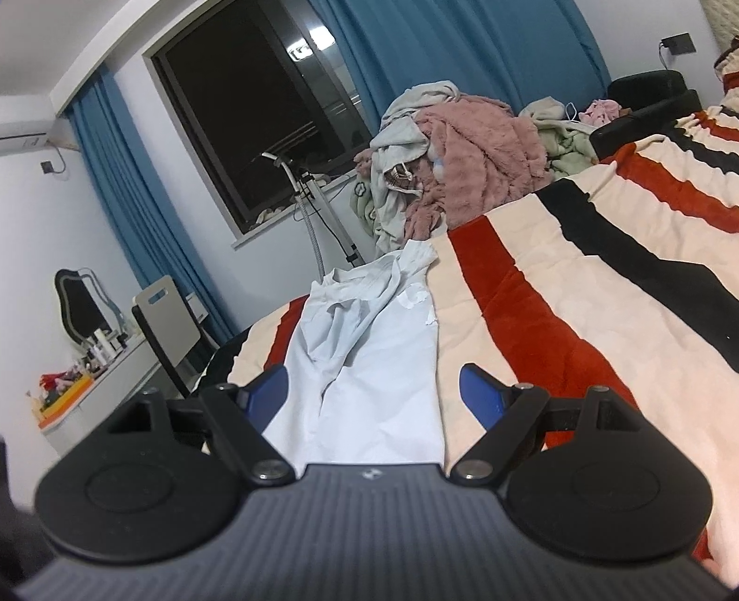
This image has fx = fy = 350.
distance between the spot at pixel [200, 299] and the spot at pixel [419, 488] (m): 2.08
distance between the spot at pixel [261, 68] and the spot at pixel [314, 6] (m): 0.47
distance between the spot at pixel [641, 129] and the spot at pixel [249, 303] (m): 2.15
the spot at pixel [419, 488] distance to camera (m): 0.05
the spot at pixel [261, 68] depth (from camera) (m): 1.58
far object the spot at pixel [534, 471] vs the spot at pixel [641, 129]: spot at pixel [641, 129]
